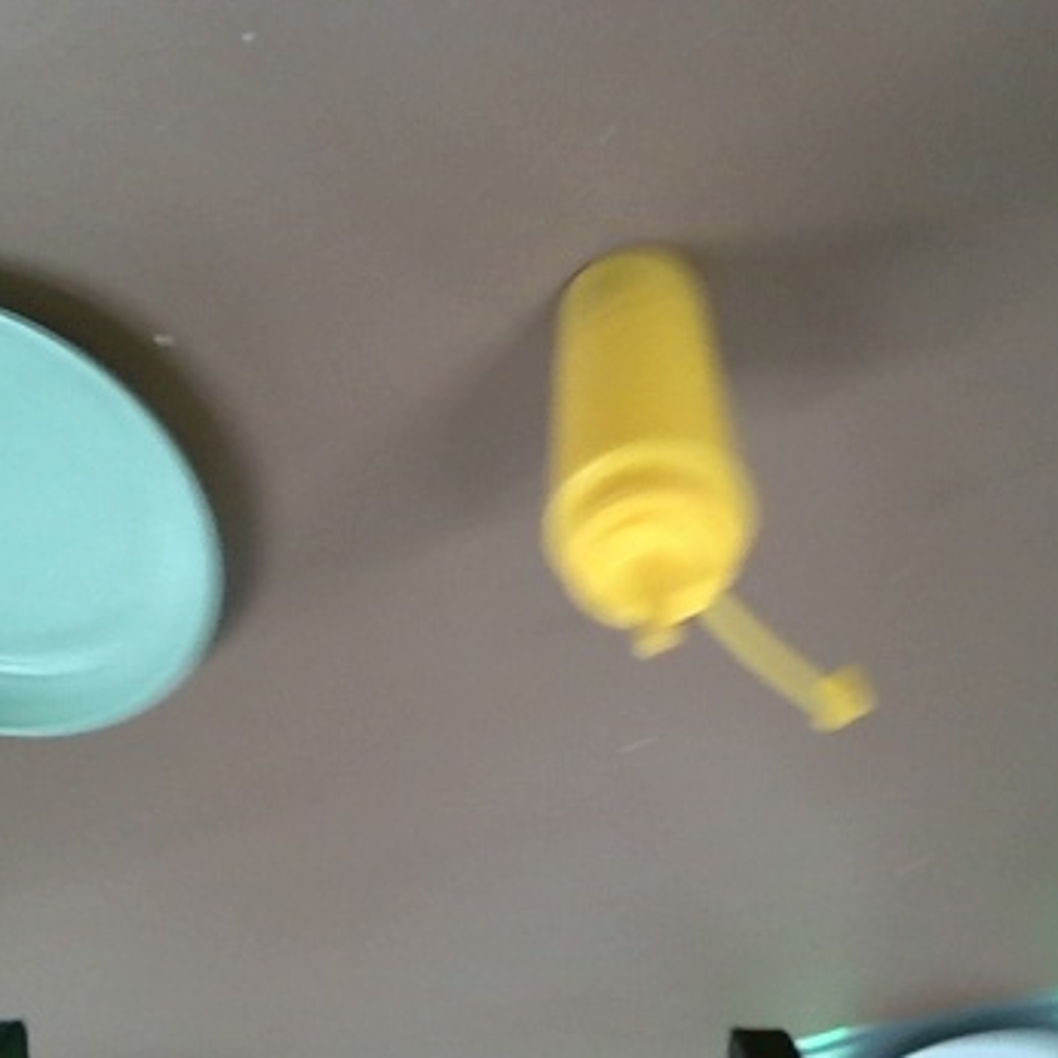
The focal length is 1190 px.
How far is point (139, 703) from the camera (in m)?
0.483
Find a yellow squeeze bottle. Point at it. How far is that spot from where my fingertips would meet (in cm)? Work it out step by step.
Where the fingertips would meet: pixel (392, 1053), depth ~ 16.4 cm
Yellow squeeze bottle: pixel (651, 510), depth ~ 27.3 cm
Ahead = object depth - fingertip depth = 27.3 - 16.4 = 10.9 cm
Right of the fingertips ~ 5.2 cm
Down from the fingertips ~ -8.5 cm
Distance = sqrt(ahead**2 + right**2 + down**2) = sqrt(10.9**2 + 5.2**2 + (-8.5)**2) = 14.8 cm
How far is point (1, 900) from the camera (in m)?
0.617
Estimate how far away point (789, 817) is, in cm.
53.6
